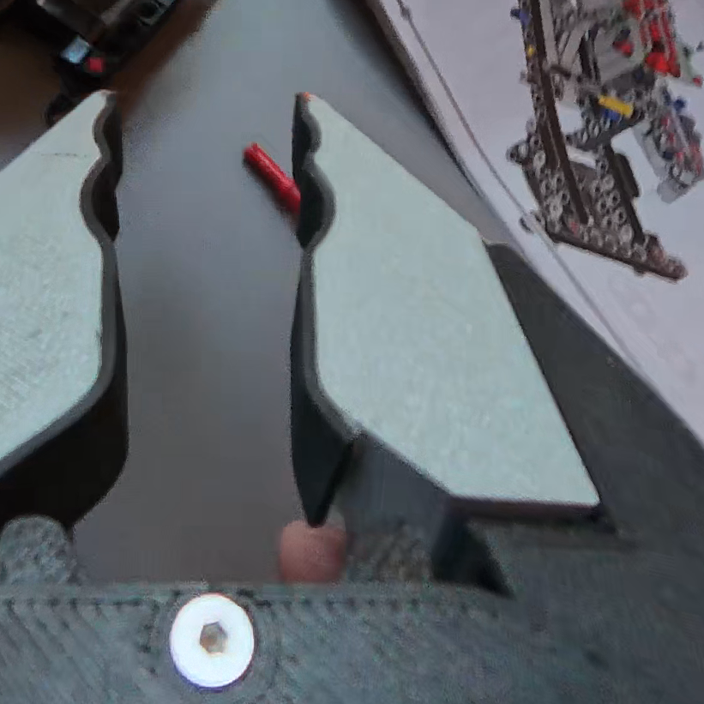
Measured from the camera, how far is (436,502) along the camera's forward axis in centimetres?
7.2

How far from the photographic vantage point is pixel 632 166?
8.78 inches

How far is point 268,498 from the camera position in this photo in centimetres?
18.4

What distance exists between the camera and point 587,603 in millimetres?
68

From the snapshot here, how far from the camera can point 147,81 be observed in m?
0.185

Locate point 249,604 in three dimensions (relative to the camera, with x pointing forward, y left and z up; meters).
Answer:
(0.058, 0.009, -0.018)

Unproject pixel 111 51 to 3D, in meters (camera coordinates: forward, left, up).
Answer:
(0.168, 0.065, 0.082)

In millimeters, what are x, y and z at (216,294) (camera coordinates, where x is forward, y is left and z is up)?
(185, 37, 16)

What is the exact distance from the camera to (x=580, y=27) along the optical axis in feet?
0.717

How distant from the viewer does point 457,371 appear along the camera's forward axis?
0.083 metres

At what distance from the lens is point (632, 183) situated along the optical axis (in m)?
0.222

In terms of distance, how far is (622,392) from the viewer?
0.278ft
